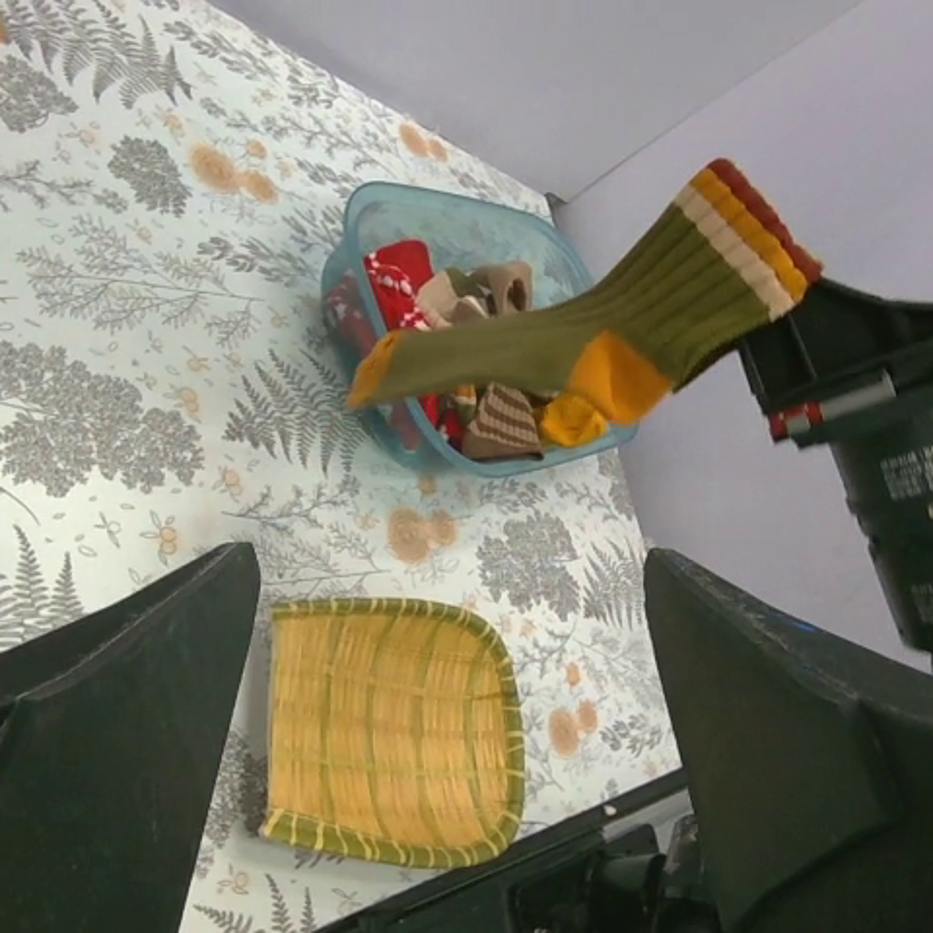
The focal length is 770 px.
Query: Tell me whether the jaws would still fall short of the woven yellow tray at (393,729) once pushed 20 cm along their axis. Reply YES or NO.
Result: NO
Query: how far forward along the approach axis is the olive sock at (626,331) relative to the finger tips
Give it in centimeters. Digits only.
Result: 18.8
Query: Is the olive sock at (626,331) to the gripper's left or to its right?
Result: right
